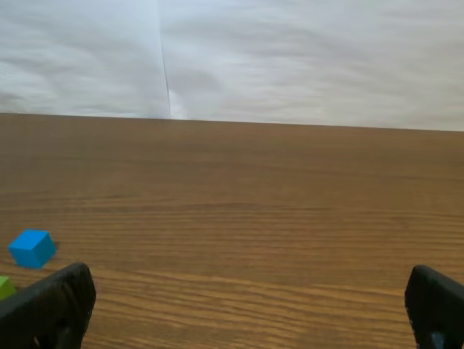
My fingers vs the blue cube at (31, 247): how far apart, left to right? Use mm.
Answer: 218 millimeters to the left.
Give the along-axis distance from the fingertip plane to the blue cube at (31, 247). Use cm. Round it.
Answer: 17 centimeters or so.
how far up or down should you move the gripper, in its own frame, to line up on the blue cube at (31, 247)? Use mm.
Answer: Move 133 millimeters down.
